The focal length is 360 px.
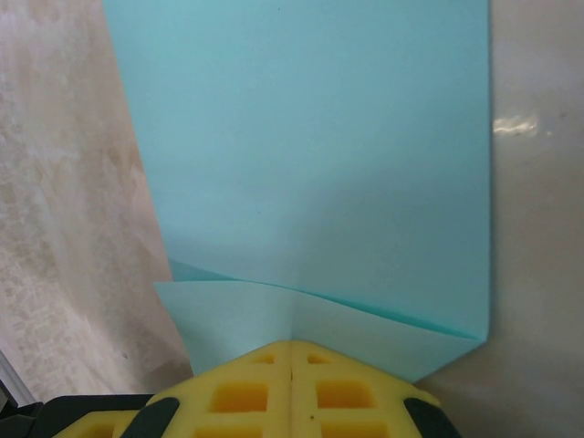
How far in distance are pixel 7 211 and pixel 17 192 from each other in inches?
1.66

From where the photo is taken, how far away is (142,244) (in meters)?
0.133

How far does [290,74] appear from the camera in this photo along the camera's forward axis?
0.074 metres

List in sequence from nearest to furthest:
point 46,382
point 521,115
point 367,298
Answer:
point 521,115, point 367,298, point 46,382

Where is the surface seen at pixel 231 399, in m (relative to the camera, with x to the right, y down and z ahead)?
(-0.012, 0.035, 0.072)

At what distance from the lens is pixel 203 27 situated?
87 mm

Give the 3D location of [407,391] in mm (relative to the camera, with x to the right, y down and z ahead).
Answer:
(21, 31, 65)

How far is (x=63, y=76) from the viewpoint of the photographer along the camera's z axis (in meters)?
0.143

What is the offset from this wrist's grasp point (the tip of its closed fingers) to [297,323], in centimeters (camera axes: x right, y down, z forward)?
(0.1, -1.1, -0.6)

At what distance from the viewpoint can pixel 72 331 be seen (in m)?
0.219

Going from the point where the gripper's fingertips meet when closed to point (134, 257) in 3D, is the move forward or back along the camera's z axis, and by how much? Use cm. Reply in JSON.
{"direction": "forward", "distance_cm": 4.7}

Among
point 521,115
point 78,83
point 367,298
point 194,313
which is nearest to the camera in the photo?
point 521,115

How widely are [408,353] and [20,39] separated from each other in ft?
0.671

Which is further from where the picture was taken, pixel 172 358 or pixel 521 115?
pixel 172 358

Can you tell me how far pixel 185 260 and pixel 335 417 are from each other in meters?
0.072

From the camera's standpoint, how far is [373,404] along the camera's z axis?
6.5 centimetres

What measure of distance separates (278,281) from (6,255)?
30.5 cm

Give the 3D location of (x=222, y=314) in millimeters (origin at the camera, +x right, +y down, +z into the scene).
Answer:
(-21, 27, 106)

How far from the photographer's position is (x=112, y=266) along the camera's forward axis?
156 millimetres

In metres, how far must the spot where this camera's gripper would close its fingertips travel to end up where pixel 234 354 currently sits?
0.023

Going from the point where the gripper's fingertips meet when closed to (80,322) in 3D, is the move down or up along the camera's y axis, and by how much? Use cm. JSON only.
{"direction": "down", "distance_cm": 2.2}

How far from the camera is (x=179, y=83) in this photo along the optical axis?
9.7 centimetres

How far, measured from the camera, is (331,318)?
0.080 m

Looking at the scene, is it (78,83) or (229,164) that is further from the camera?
(78,83)

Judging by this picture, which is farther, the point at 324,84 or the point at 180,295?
the point at 180,295

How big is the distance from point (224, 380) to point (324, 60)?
65 mm

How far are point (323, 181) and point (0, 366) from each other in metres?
0.578
